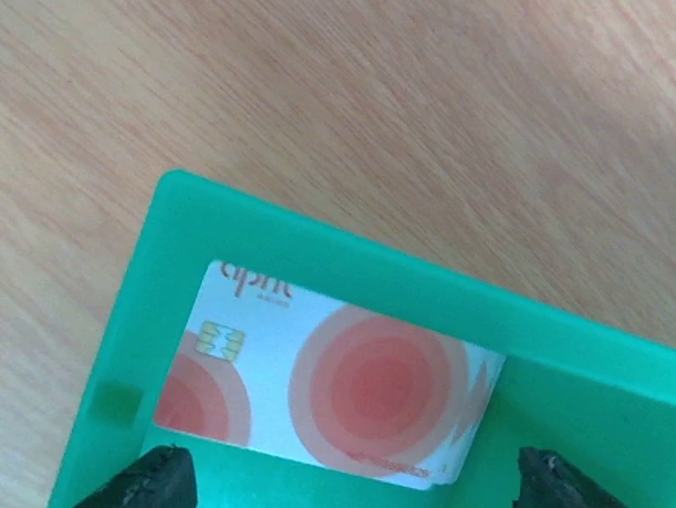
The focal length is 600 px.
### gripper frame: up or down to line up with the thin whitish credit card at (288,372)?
down

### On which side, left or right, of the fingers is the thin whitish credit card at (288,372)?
left

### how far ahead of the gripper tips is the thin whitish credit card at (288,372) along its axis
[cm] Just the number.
6.5

